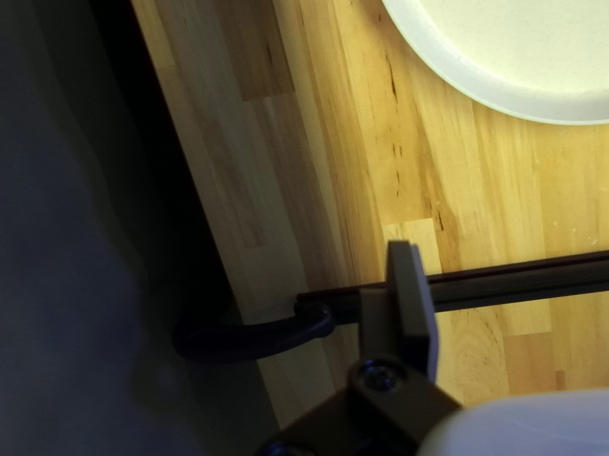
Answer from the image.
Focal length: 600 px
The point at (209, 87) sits 0.392 meters from the camera.
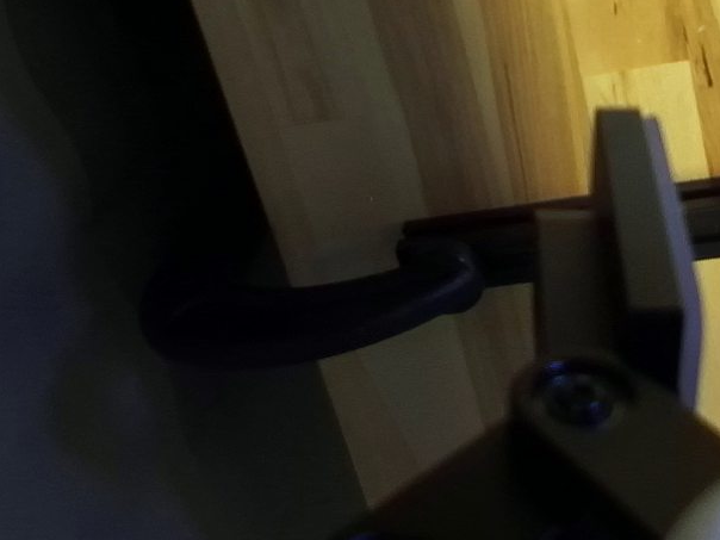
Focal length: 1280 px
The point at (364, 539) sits 0.098 meters from the camera.
